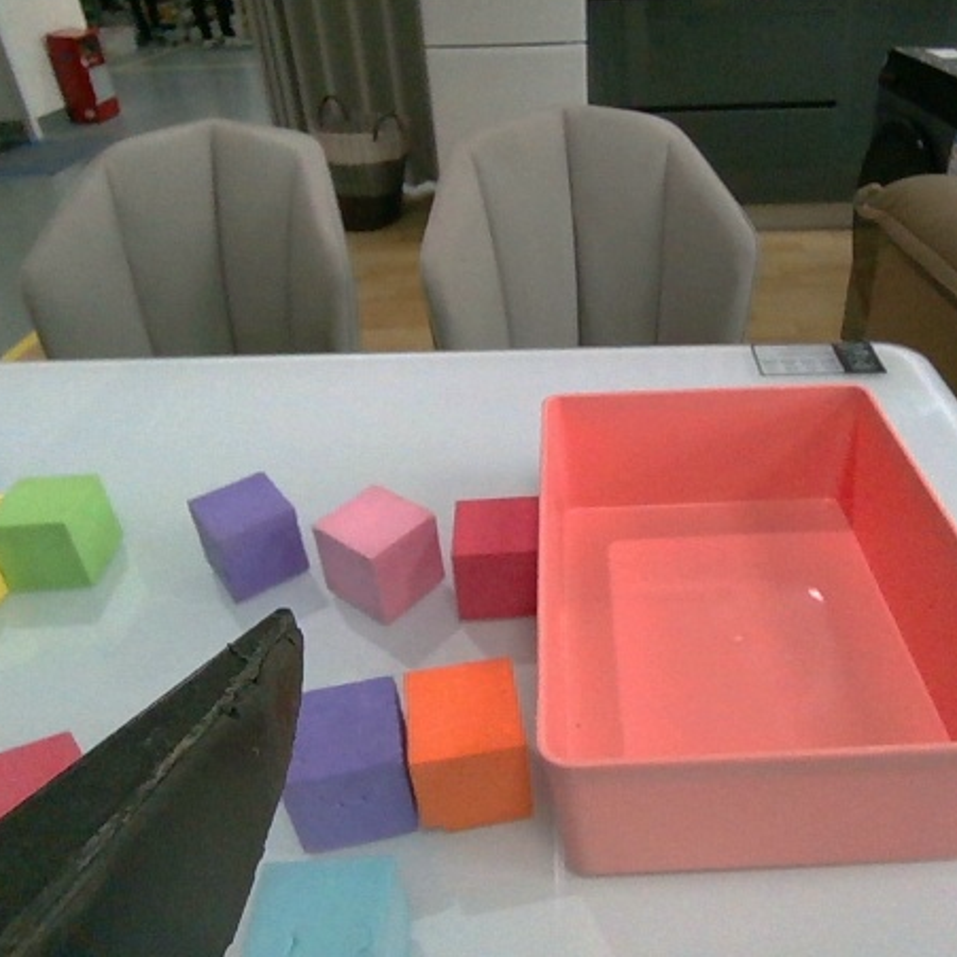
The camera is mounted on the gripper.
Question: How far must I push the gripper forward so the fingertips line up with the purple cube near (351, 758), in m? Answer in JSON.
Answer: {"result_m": 0.212}

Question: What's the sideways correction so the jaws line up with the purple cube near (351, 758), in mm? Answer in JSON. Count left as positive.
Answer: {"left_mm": 124}

